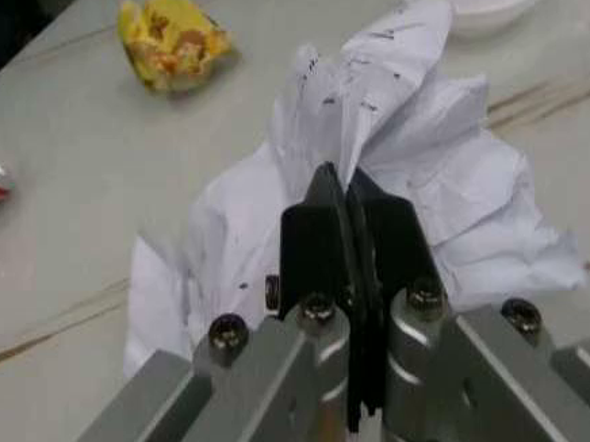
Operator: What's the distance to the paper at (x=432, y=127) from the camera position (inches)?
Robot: Around 6.2 inches.
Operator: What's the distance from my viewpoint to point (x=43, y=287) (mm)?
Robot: I'd estimate 239 millimeters.
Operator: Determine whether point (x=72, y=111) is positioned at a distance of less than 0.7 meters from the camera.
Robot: yes
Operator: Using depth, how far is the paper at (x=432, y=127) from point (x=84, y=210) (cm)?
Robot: ~22.0 centimeters
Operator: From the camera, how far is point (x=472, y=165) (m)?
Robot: Close to 0.158 meters.
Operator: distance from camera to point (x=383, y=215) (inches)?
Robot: Maybe 4.6 inches.
